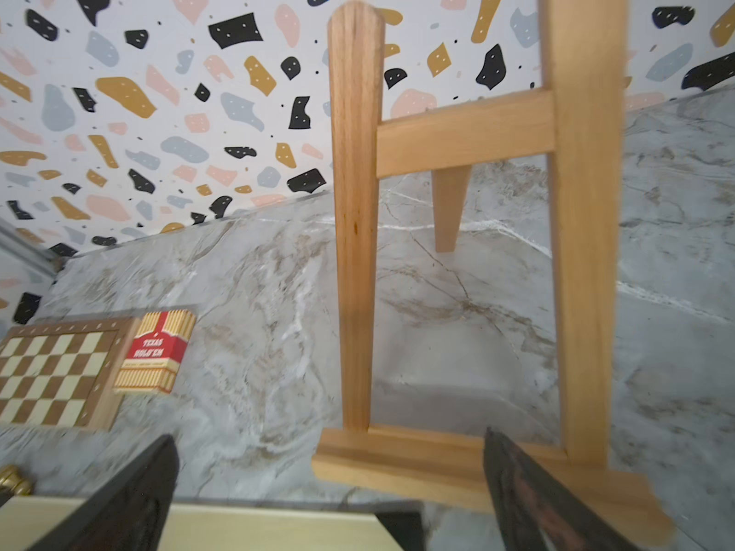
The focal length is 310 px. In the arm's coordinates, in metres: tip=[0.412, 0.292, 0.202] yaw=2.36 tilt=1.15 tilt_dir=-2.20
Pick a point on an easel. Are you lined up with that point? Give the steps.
Easel: pixel (564, 119)
Going straight down, the gripper lands at: (400, 493)
Error right in the image: about 0.097 m
Error up in the image: about 0.096 m
Image right, in the arm's axes = (cos(yaw), sin(yaw)) = (cos(2.36), sin(2.36)) = (-0.710, 0.704)
Image up, in the arm's axes = (-sin(yaw), cos(yaw)) = (-0.704, -0.710)
Move = error right * image right + error up * image up = 0.097 * (-0.710, 0.704) + 0.096 * (-0.704, -0.710) = (-0.136, 0.000) m
New position = tip + move = (0.412, 0.292) + (-0.136, 0.000) = (0.276, 0.292) m
Distance to move = sqrt((-0.136)^2 + 0.000^2) = 0.136 m
Lined up (within 0.02 m)? 0.136 >= 0.02, so no
